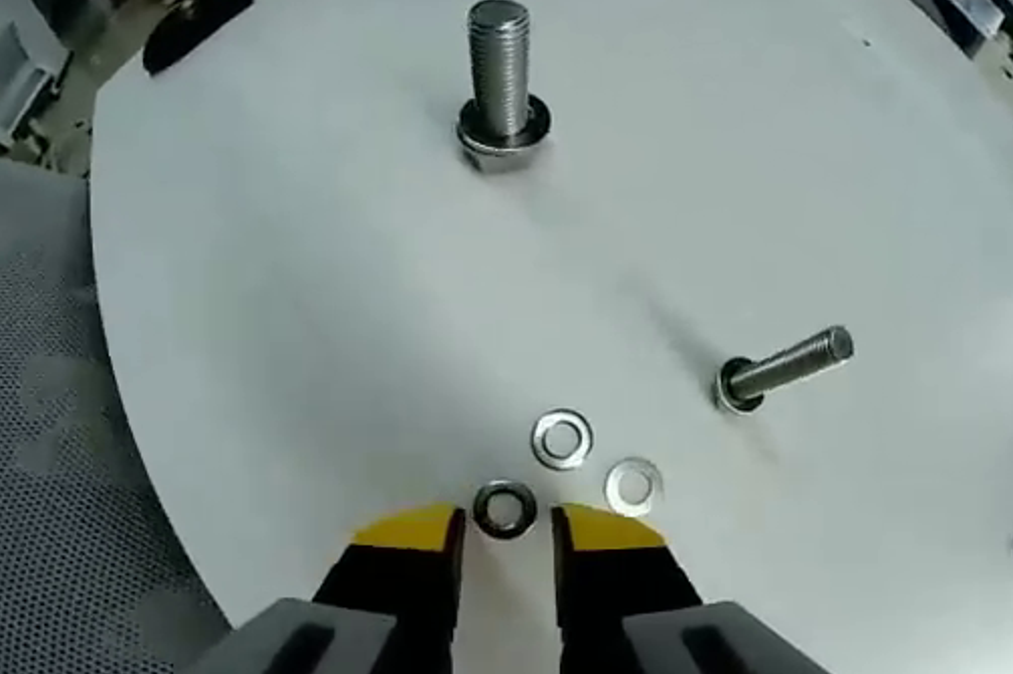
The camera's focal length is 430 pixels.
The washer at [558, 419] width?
1.9 centimeters
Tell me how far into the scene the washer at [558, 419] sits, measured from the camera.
13.1 centimeters
